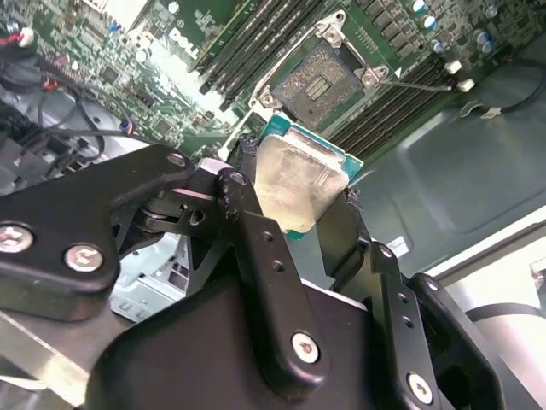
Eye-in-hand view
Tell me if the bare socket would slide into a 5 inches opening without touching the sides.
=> yes
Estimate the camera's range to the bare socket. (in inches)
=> 10.9
